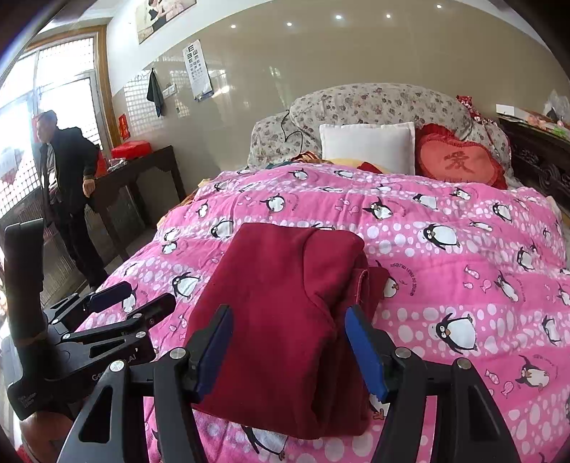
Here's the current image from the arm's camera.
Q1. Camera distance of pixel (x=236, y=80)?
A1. Its depth is about 120.3 cm.

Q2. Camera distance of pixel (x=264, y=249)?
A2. Its depth is about 27.2 cm.

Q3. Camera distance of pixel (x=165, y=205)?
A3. Its depth is about 205.5 cm.

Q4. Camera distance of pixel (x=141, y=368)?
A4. Its depth is about 5.8 cm.

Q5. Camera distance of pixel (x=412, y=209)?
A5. Its depth is about 33.0 cm.

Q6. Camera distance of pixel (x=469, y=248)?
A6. Its depth is about 22.0 cm.

